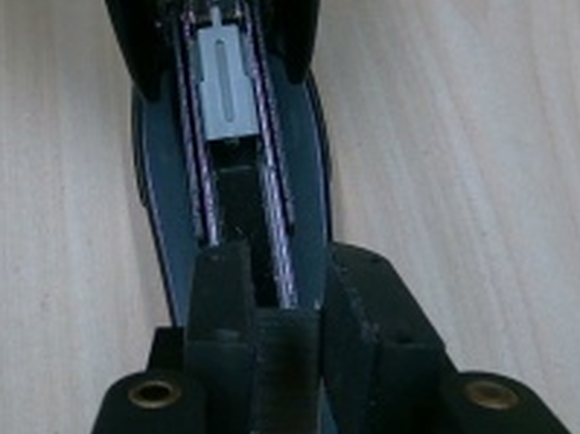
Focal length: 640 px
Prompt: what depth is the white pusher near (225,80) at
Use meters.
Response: about 0.15 meters

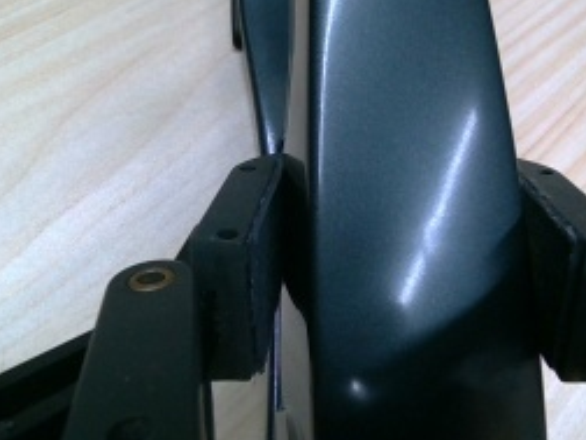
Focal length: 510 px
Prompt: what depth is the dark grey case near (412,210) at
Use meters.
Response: about 0.08 meters

